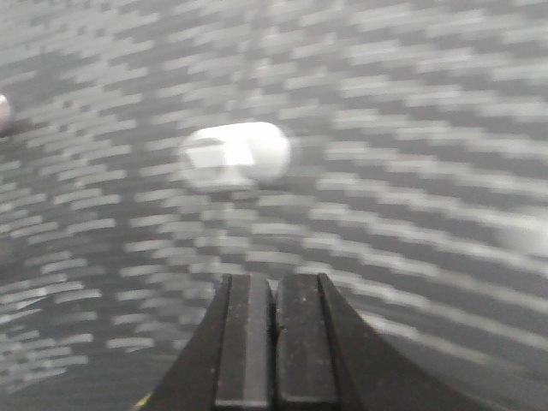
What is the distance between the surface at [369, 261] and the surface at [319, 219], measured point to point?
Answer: Roughly 2.9 centimeters
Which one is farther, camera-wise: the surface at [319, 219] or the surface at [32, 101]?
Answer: The surface at [32, 101]
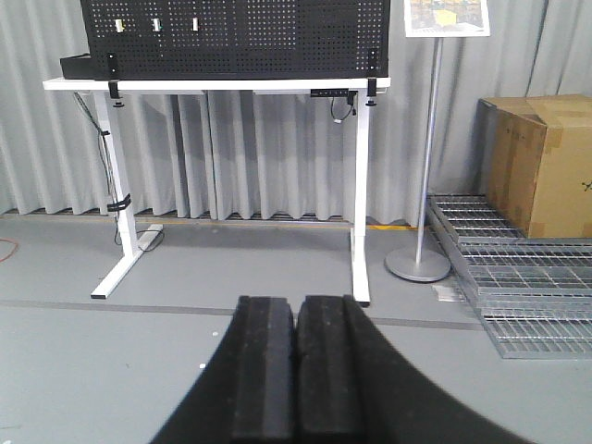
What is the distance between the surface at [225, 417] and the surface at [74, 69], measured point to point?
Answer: Roughly 177.3 centimeters
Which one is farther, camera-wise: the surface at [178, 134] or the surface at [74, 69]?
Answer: The surface at [178, 134]
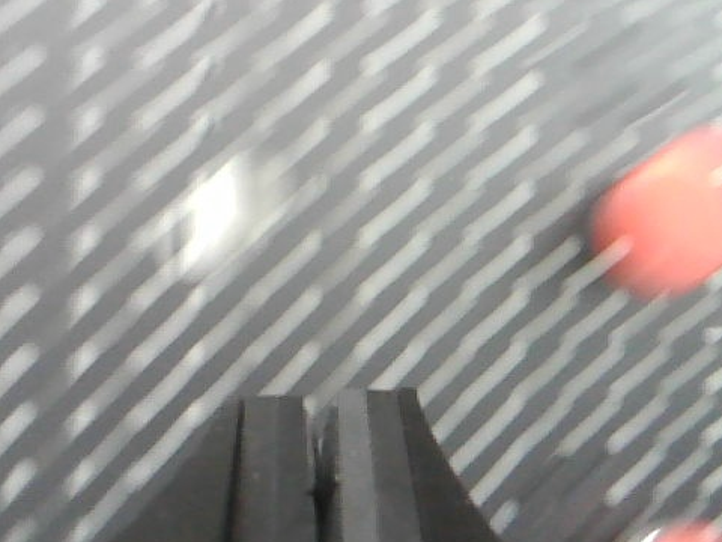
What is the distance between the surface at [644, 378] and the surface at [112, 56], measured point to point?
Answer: Roughly 19.1 centimeters
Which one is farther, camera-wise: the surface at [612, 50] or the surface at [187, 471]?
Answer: The surface at [612, 50]
